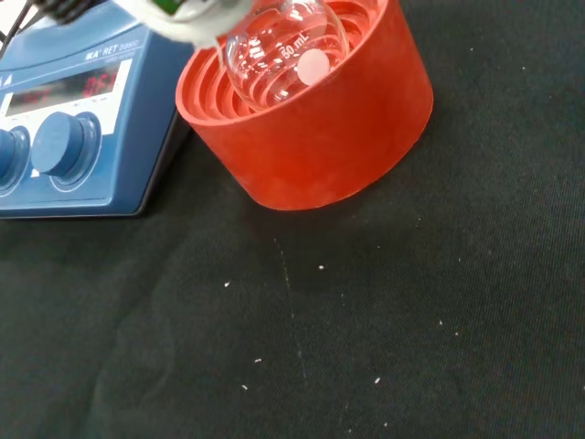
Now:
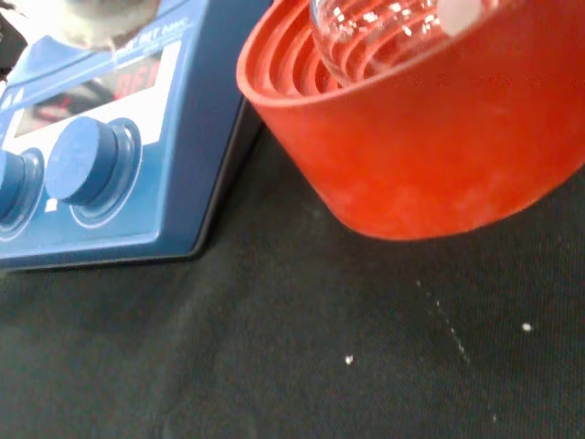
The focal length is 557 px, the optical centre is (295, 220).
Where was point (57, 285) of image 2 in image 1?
[39, 232]
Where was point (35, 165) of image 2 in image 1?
[22, 140]
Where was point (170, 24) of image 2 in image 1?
[125, 43]
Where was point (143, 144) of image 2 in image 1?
[103, 134]
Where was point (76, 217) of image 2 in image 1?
[54, 183]
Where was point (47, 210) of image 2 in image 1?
[32, 176]
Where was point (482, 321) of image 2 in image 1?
[300, 263]
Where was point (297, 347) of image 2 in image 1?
[198, 278]
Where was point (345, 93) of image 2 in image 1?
[221, 124]
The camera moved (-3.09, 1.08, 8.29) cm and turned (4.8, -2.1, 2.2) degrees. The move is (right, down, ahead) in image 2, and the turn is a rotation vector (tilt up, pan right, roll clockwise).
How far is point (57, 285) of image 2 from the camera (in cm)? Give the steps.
Same point in image 1: (39, 232)
Lens distortion: small
Without the rotation = (39, 232) rotated by (-4.8, 2.1, -2.2) degrees = (63, 288)
Parallax in x = 63 − 57 = 6 px, too small to triangulate
Depth ≈ 24.2 cm
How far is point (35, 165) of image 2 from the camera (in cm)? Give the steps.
Same point in image 1: (22, 140)
Lens distortion: small
Without the rotation = (22, 140) rotated by (-4.8, 2.1, -2.2) degrees = (47, 198)
Parallax in y = 198 − 165 = 33 px
Pixels from centre = 198 − 220 = -22 px
Depth = (focal length × move down − pixels from centre × move ahead) ÷ parallax = (557 × 1.08 − (-22) × 8.29) ÷ 33 = (601.56 − (-182.38)) ÷ 33 = 783.94 ÷ 33 = 23.8 cm
